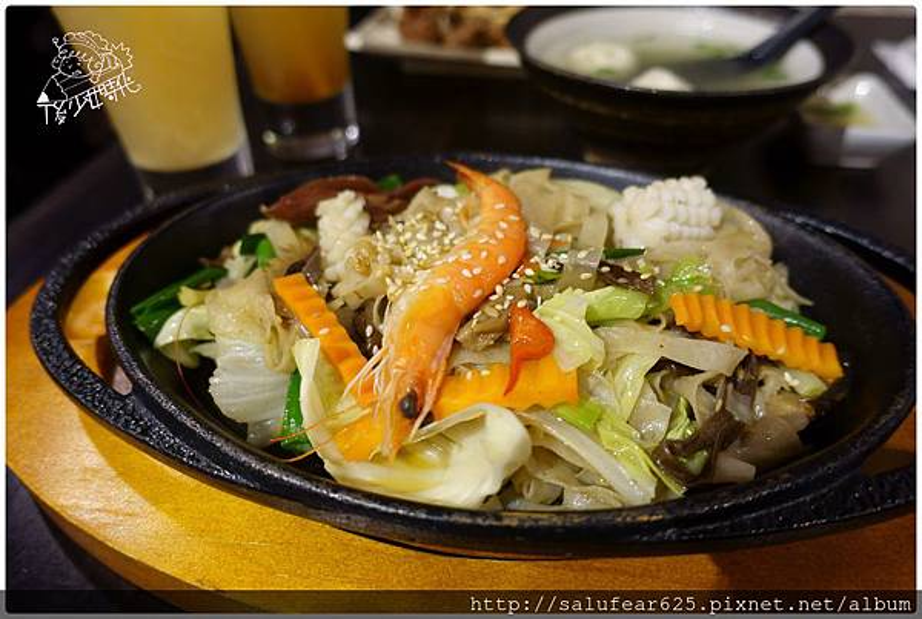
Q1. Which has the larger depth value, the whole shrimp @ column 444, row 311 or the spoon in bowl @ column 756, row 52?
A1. the spoon in bowl

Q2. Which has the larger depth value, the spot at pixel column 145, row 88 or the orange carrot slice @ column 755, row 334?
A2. the spot at pixel column 145, row 88

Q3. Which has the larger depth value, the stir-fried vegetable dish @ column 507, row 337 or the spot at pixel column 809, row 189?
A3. the spot at pixel column 809, row 189

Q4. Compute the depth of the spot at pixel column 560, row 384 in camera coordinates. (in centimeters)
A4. 27.0 centimeters

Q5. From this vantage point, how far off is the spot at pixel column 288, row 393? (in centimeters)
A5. 29.0 centimeters

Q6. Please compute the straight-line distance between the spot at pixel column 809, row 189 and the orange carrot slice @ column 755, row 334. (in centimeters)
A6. 20.2 centimeters

